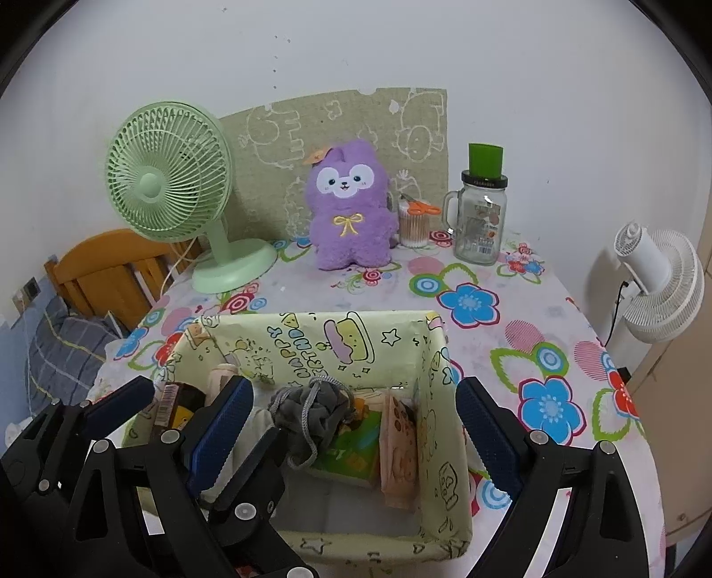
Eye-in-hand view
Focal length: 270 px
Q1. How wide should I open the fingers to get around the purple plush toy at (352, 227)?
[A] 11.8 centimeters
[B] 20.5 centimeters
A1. A

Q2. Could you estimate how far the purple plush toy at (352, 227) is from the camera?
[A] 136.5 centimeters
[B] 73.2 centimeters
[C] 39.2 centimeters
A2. C

